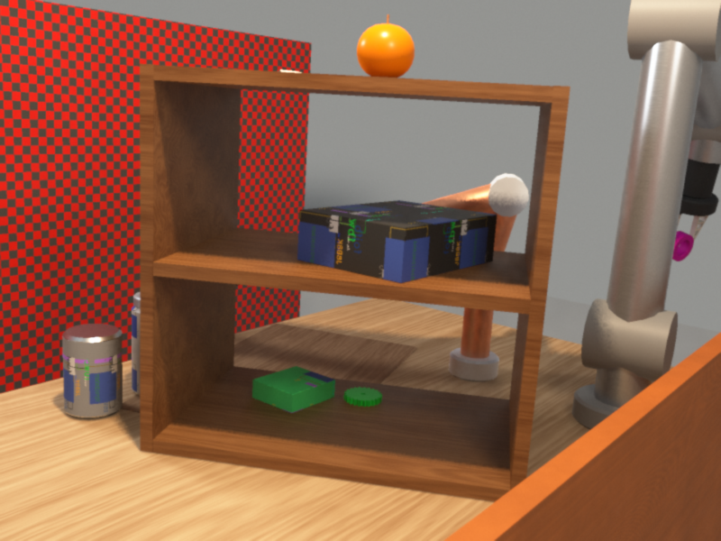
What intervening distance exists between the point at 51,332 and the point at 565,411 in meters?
0.91

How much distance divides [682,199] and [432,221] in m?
0.62

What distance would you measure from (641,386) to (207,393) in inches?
23.49

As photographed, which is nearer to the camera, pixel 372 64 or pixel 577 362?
pixel 372 64

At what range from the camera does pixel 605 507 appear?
565 mm

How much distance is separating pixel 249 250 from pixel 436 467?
0.35 meters

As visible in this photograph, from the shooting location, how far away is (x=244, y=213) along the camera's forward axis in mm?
1726

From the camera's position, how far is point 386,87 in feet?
2.56

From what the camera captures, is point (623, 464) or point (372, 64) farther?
point (372, 64)

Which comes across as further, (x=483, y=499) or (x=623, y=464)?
(x=483, y=499)

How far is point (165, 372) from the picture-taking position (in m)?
0.93

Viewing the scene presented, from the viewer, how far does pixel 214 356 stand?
109.1 cm

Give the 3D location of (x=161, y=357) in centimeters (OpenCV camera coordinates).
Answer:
(-23.7, 10.4, 91.5)

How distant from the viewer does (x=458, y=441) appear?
37.75 inches

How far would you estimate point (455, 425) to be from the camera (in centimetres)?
100.8

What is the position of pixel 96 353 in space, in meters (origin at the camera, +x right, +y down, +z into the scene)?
(-0.336, 0.105, 0.977)

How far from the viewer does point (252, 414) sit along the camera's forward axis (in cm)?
100.4
